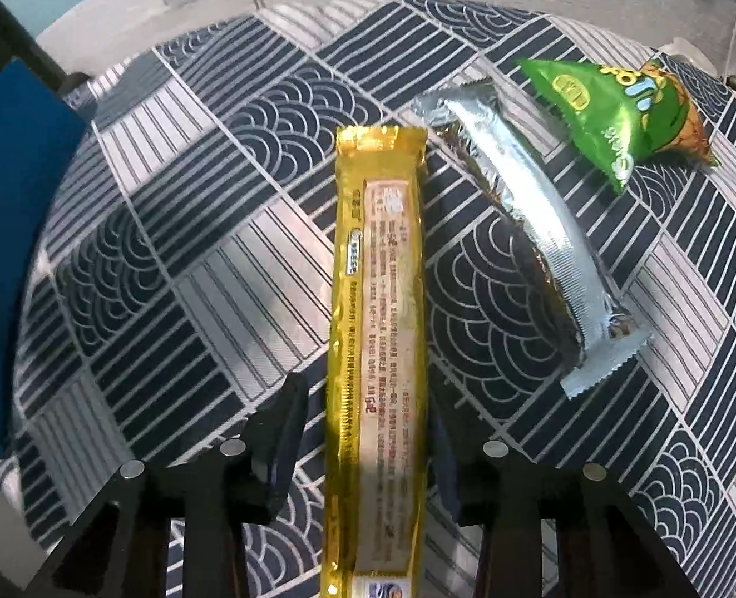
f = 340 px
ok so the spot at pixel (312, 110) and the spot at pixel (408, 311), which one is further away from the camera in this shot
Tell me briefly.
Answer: My answer is the spot at pixel (312, 110).
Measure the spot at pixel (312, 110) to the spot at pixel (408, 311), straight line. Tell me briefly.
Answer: That's roughly 0.134 metres.
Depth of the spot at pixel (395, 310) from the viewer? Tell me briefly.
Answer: Depth: 0.110 metres.
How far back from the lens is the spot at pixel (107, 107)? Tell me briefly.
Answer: It's about 0.183 metres away.
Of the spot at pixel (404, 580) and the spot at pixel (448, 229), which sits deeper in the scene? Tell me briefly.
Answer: the spot at pixel (448, 229)
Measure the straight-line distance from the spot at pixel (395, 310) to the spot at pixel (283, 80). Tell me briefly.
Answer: Around 0.165 metres, point to point.
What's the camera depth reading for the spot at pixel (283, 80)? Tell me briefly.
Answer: I'd estimate 0.176 metres.
